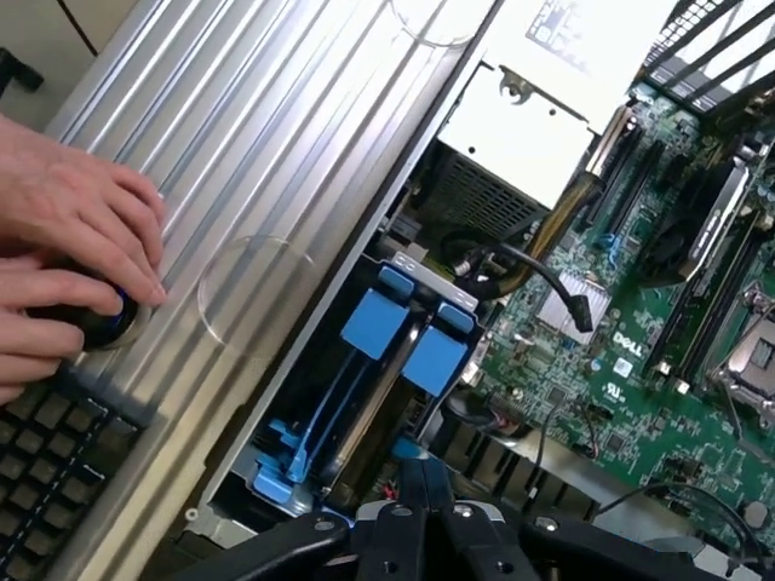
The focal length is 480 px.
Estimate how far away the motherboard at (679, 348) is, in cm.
39.2
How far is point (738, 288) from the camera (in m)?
0.38
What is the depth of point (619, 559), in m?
0.08
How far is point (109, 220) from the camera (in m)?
0.30
